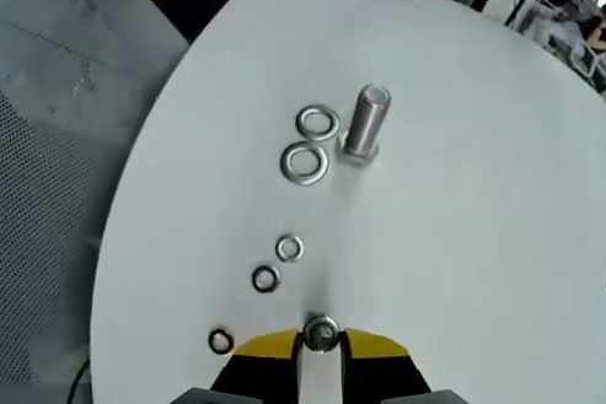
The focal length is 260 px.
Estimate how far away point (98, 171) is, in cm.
19.4
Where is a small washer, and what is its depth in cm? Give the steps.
Location: (315, 109)
Opposite edges: (296, 123), (339, 123)
Apparent size = 339 - 296 = 43 px
Actual size: about 3.5 cm
Distance = focal length * actual size / apparent size = 260 * 3.5 / 43 = 21.2 cm
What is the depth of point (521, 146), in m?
0.21
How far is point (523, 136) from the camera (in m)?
0.22
